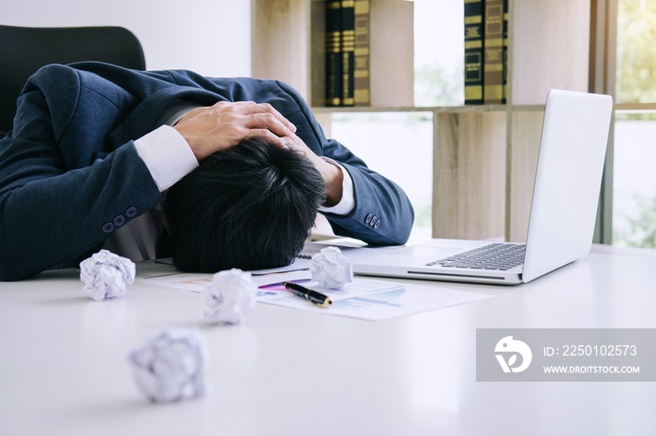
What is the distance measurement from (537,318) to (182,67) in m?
2.54

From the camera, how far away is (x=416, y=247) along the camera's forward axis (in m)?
1.39

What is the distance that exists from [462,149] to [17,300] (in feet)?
5.63

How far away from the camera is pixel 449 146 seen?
233cm

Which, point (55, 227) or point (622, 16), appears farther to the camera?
point (622, 16)

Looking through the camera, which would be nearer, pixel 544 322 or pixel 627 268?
pixel 544 322

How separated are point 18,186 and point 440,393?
82 centimetres

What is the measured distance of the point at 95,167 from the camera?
1.05 meters

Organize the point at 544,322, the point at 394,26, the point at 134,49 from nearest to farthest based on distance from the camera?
the point at 544,322 → the point at 134,49 → the point at 394,26

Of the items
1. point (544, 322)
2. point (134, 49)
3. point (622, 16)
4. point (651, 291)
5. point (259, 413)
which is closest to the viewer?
point (259, 413)

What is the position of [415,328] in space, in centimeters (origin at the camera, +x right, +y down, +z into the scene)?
(9, 12, 73)

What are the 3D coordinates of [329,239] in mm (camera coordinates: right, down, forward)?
(5, 79, 2609)

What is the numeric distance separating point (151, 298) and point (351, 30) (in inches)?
73.1

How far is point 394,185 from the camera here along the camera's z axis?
4.93 ft

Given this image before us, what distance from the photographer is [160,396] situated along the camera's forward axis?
49cm

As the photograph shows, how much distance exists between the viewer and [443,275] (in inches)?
41.1

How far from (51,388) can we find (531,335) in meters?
0.46

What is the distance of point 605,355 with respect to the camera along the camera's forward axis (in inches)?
25.5

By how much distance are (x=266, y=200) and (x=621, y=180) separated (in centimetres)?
162

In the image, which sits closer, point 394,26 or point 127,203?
point 127,203

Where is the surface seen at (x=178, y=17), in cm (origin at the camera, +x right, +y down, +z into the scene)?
(-65, -87, 302)

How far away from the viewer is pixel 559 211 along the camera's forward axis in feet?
3.30

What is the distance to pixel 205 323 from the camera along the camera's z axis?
75cm
